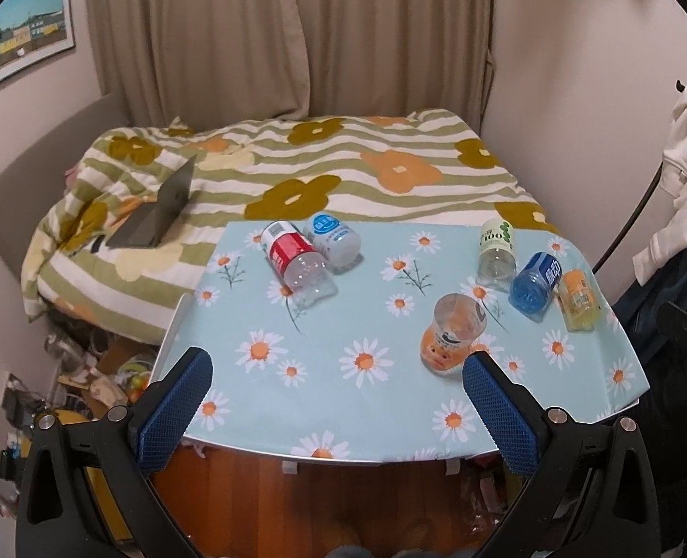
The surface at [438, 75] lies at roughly 133 cm from the camera.
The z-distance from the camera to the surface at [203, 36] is 102 cm.
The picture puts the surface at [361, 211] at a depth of 82 cm.
